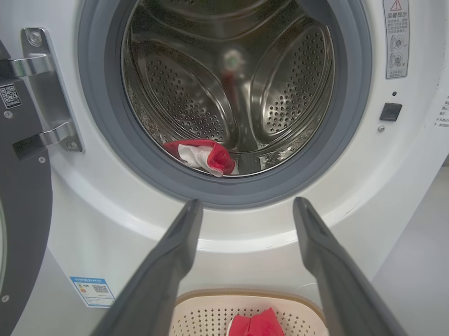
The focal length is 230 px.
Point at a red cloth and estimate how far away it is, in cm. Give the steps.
Pixel: (254, 330)
Edges: (230, 326), (280, 326)
Size in pixels = 280 - 230 = 50 px
Actual size ≈ 8.3 cm
Distance = focal length · actual size / size in pixels = 230 · 8.3 / 50 = 38.2 cm
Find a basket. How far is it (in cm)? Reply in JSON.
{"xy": [207, 308], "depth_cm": 41.9}
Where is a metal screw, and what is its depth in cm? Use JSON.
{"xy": [35, 39], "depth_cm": 22.4}
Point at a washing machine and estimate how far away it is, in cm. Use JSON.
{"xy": [35, 173], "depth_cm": 23.9}
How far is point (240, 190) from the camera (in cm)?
36.1
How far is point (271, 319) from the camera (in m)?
0.38
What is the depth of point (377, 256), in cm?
40.7
